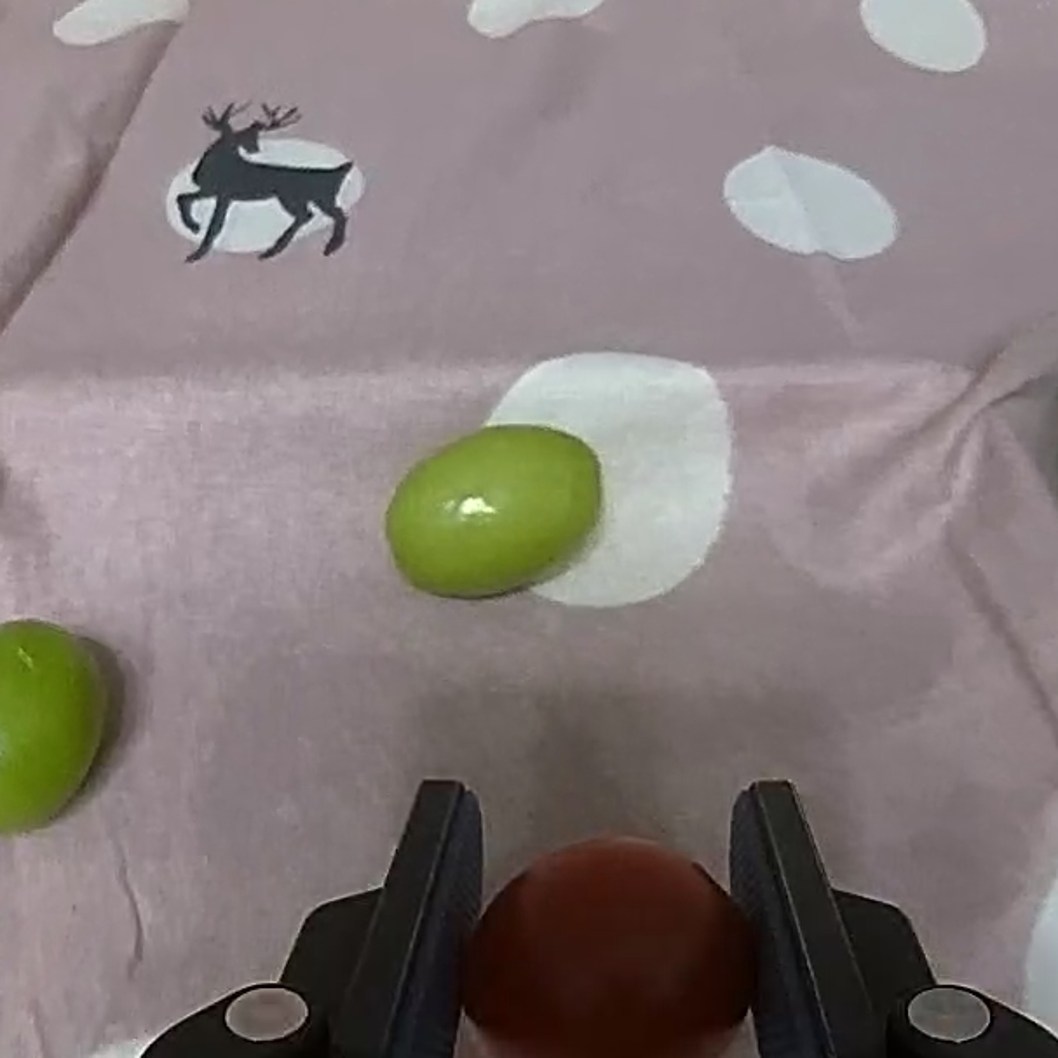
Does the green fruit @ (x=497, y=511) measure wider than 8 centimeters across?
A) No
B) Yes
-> A
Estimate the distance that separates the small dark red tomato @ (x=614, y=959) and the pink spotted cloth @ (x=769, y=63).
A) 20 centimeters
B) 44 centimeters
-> B
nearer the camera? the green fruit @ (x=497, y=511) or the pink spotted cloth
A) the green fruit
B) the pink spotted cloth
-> A
